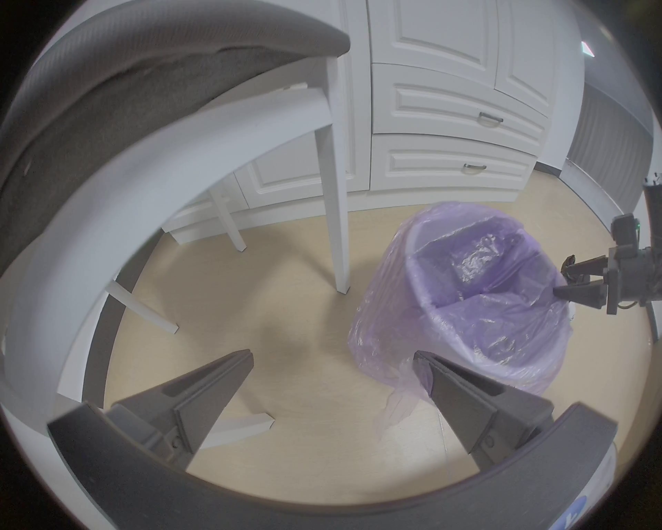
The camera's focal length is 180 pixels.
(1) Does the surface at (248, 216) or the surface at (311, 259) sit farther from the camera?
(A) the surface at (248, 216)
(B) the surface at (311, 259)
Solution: (A) the surface at (248, 216)
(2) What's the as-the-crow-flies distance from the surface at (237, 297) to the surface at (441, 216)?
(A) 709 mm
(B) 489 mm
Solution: (B) 489 mm
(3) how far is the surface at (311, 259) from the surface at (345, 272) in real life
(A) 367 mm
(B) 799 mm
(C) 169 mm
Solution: (C) 169 mm
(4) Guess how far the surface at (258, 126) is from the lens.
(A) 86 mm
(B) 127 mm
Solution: (A) 86 mm
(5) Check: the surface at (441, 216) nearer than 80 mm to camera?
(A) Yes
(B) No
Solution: (B) No
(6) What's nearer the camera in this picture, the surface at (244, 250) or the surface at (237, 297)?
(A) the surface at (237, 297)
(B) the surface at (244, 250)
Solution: (A) the surface at (237, 297)
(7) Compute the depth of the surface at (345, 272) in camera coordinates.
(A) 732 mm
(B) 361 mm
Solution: (B) 361 mm
